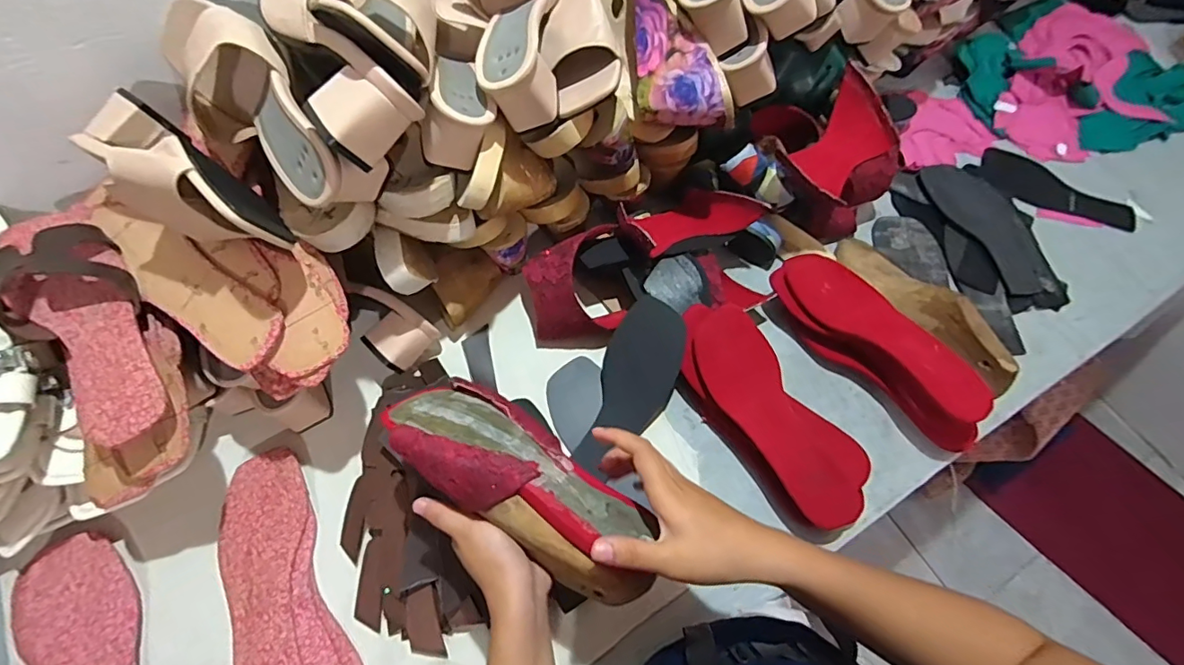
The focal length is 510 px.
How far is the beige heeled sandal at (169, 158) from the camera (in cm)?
41.6
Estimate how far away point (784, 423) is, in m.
0.507
